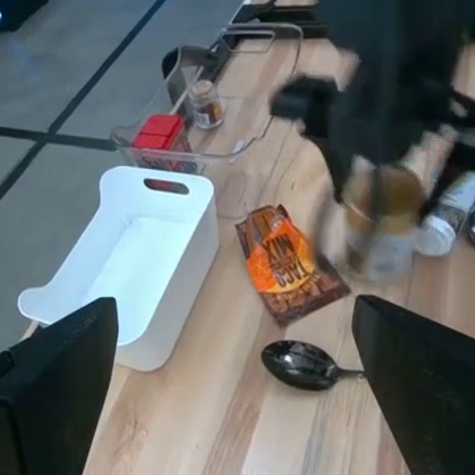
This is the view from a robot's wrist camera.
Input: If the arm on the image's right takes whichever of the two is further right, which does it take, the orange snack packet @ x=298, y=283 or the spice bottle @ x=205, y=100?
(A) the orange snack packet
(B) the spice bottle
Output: (A) the orange snack packet
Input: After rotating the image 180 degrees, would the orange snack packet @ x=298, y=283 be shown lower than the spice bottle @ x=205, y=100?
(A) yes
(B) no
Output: (B) no
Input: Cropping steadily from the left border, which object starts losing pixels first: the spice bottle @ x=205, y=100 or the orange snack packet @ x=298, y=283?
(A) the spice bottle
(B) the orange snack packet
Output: (A) the spice bottle
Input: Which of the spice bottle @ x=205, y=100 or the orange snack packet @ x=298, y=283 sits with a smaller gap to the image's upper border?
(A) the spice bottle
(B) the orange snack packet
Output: (A) the spice bottle
